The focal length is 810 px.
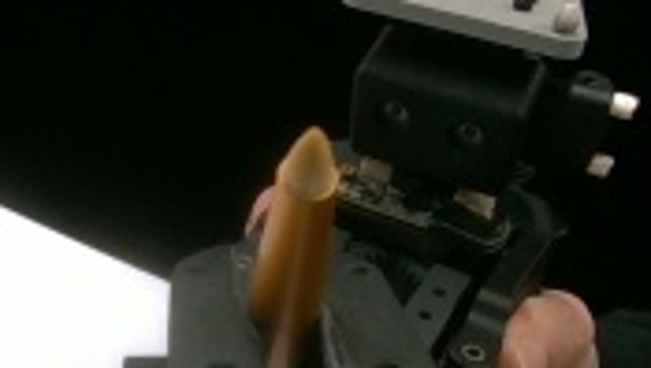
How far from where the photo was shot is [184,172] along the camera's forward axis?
112.4 centimetres

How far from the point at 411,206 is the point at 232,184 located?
0.91 metres

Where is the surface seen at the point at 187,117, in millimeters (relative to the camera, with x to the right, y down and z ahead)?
(-190, -91, 1104)

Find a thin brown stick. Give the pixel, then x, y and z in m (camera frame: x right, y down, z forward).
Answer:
(295, 250), at (-0.003, 0.007, 0.088)

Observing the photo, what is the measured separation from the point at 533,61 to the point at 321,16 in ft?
2.82

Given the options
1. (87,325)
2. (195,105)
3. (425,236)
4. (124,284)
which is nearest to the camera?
(425,236)

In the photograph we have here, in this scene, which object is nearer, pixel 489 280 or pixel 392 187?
pixel 489 280

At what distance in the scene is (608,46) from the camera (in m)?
1.05

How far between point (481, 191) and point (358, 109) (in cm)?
3.8

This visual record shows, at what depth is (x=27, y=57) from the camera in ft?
3.72

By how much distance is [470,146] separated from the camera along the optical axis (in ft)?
0.69

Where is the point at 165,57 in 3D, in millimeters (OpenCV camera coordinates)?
(-218, -170, 1092)

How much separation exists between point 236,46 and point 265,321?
1.00 meters

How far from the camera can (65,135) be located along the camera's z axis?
1.15m

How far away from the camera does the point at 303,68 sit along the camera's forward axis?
1062mm

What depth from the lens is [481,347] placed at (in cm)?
18.3

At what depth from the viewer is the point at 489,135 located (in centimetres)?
20.7

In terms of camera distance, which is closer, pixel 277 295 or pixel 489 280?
pixel 277 295
